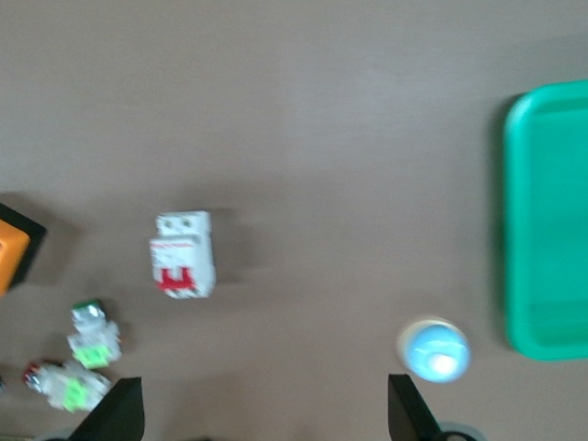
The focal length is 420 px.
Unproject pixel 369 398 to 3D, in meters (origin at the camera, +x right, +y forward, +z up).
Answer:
(0.083, 0.453, -0.197)

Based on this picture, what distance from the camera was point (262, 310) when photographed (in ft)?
1.434

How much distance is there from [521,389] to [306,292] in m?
0.261

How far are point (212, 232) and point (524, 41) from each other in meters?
0.347

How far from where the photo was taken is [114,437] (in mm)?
122

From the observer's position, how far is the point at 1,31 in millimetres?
393

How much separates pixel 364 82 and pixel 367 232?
145 millimetres

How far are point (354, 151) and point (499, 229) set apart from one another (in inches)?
6.57

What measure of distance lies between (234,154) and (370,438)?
347mm

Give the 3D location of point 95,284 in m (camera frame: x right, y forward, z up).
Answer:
(-0.210, 0.435, -0.068)

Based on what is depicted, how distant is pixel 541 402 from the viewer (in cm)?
45.0

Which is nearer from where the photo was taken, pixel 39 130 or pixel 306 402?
pixel 39 130

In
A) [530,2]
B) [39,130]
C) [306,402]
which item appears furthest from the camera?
[306,402]

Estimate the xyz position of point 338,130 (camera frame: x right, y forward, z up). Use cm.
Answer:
(4.2, 40.3, 8.6)

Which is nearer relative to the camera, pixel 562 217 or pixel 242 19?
pixel 242 19

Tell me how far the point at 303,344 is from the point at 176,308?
0.141 meters

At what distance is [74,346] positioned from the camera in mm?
416

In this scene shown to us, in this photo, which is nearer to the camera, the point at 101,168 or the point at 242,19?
the point at 242,19

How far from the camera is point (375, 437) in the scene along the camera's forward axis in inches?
18.15

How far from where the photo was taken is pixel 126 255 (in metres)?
0.429

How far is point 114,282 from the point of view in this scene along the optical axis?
43.5 centimetres

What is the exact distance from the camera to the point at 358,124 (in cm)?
40.2

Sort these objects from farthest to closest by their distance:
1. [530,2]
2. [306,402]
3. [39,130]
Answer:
[306,402] → [39,130] → [530,2]
